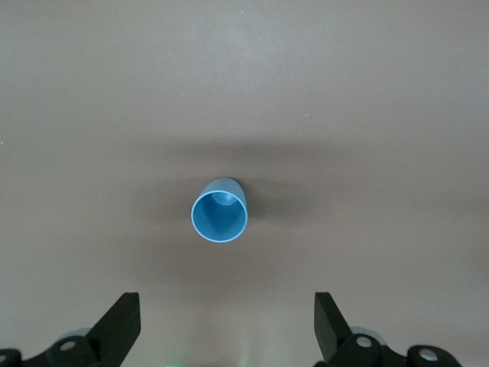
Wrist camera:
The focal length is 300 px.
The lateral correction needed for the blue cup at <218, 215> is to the left.
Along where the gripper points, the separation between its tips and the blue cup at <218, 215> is 13.1 in.
